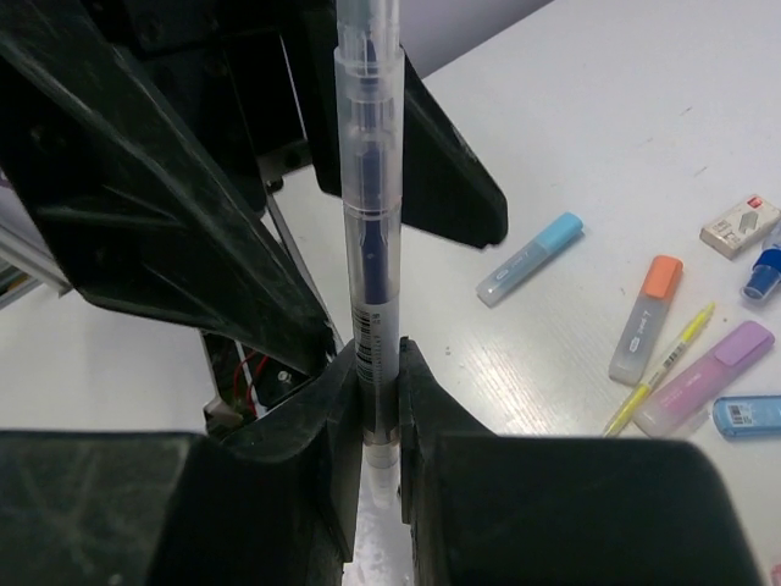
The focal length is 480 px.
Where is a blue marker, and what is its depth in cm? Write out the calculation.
Position in the image: (552, 241)
Edges: (481, 299), (577, 219)
Size in pixels = sqrt((577 - 481)^2 + (299 - 219)^2) = 125 px
True size ≈ 11.7 cm
Distance from the camera = focal length * true size / size in pixels = 480 * 11.7 / 125 = 44.9 cm
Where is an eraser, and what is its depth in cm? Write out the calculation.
Position in the image: (738, 228)
Edges: (729, 208), (754, 244)
Size in pixels = sqrt((754 - 729)^2 + (244 - 208)^2) = 44 px
True size ≈ 3.5 cm
Distance from the camera = focal length * true size / size in pixels = 480 * 3.5 / 44 = 38.2 cm
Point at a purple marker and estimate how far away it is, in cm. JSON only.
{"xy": [685, 396], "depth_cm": 34.2}
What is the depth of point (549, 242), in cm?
44.3
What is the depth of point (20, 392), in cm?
59.5
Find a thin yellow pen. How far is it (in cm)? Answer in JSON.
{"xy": [696, 326], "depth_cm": 37.0}
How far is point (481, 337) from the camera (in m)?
0.430
